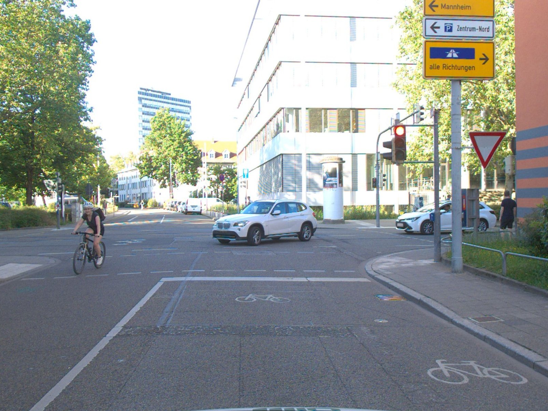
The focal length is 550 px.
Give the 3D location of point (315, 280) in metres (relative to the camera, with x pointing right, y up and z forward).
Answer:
(0.84, -1.44, 11.21)

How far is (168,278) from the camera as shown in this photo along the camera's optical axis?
37.0ft

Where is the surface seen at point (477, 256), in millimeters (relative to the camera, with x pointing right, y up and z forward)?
(4381, -1044, 11985)

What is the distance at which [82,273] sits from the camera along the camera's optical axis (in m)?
12.8

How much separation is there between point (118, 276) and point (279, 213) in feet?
28.9

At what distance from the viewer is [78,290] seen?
10.3 metres

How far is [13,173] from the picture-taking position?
42.3 m

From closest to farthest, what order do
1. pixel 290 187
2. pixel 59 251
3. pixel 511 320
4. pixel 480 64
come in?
pixel 511 320 < pixel 480 64 < pixel 59 251 < pixel 290 187

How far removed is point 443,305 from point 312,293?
2266mm

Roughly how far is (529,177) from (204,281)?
11.1 metres

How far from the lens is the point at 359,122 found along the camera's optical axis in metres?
48.2

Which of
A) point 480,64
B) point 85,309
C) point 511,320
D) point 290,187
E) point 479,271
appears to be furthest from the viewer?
point 290,187

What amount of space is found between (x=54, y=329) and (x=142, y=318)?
1126mm

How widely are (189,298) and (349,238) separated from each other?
45.7ft

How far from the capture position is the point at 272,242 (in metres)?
20.4

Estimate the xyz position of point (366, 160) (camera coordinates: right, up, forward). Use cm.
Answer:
(946, 436, 5683)

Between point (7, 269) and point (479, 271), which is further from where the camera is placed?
point (7, 269)

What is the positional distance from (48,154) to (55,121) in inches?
87.4

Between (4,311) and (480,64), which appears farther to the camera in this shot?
(480,64)

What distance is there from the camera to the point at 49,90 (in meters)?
34.0

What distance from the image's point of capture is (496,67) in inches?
443

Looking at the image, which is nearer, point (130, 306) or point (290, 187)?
point (130, 306)

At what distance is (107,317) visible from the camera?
7.62 meters
